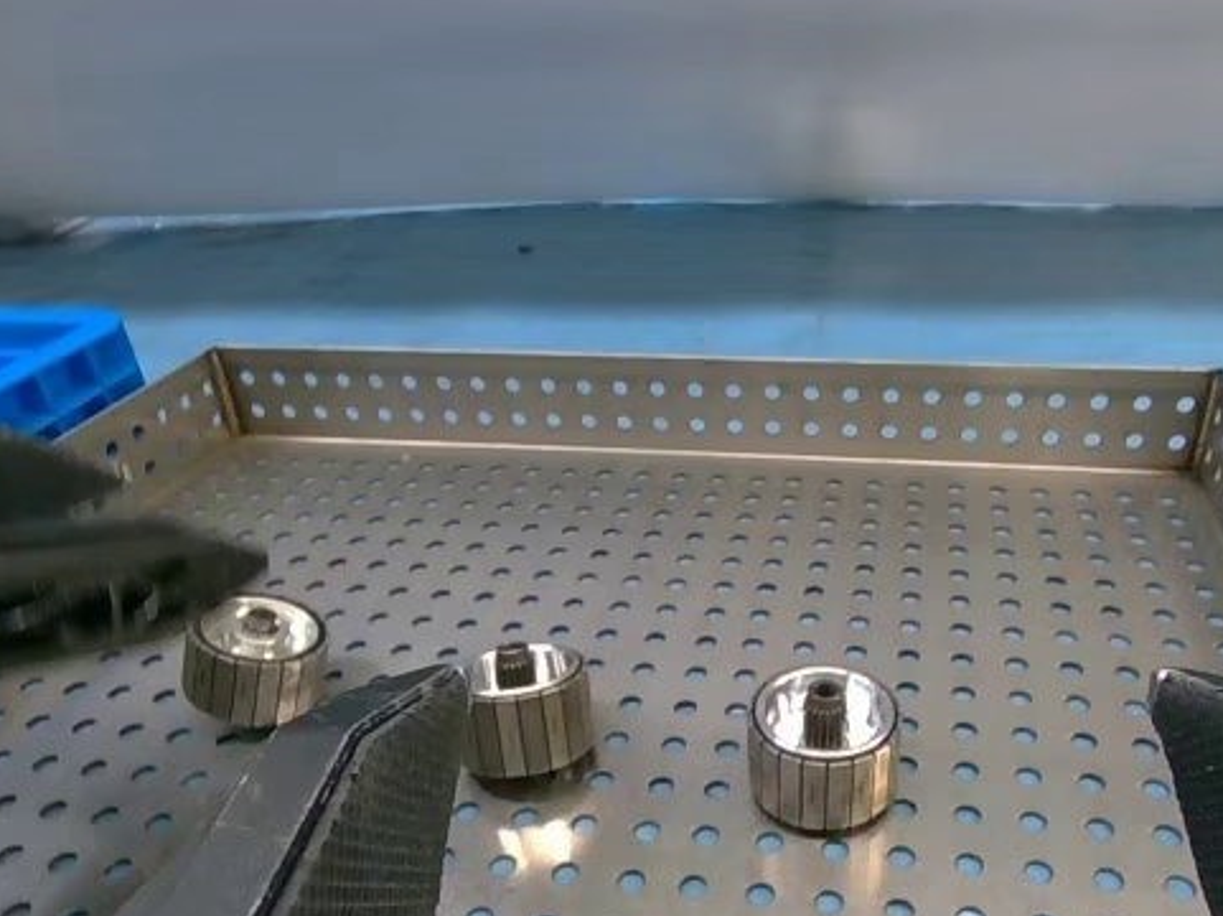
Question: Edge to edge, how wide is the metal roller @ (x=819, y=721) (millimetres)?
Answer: My estimate is 33 mm.

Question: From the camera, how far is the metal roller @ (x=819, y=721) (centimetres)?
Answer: 22.6 cm.

